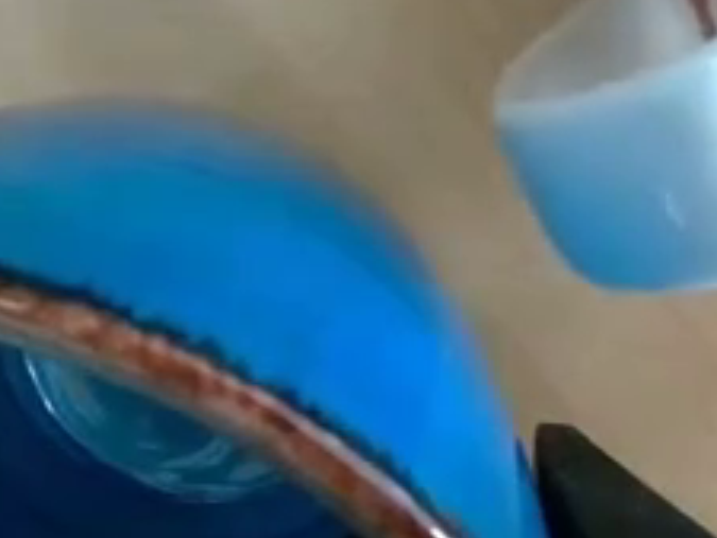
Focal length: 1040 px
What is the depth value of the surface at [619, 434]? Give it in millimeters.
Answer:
The surface at [619, 434] sits about 179mm away.
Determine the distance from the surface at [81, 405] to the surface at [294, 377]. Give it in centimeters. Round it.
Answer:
Around 10cm.
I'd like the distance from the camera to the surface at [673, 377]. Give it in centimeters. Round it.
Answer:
The camera is 18cm from the surface at [673, 377].
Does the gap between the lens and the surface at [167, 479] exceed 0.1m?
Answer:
yes
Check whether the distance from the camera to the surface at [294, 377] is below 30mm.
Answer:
no
